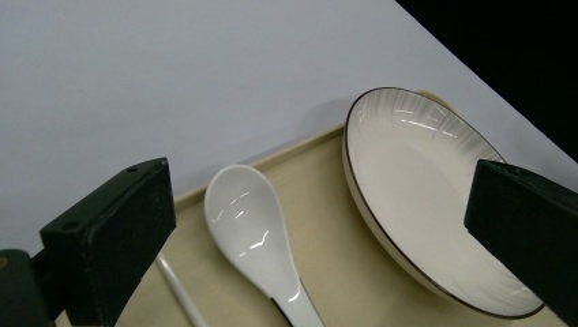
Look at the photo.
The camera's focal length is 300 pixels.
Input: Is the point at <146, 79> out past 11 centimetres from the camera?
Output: Yes
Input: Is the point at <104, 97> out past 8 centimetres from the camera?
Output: Yes
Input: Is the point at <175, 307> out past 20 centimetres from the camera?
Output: No
